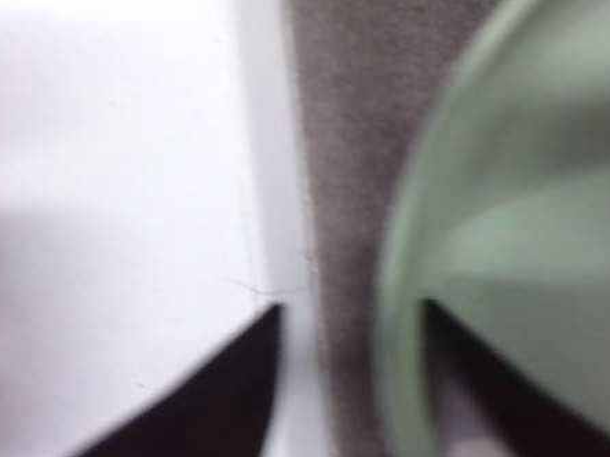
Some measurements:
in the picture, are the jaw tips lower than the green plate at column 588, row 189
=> yes
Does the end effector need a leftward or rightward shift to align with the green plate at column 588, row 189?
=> right
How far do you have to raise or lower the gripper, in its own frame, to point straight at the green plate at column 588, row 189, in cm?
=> 0.4 up
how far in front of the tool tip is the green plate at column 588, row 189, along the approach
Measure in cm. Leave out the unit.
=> 5.9
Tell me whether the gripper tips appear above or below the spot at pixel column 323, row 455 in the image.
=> above
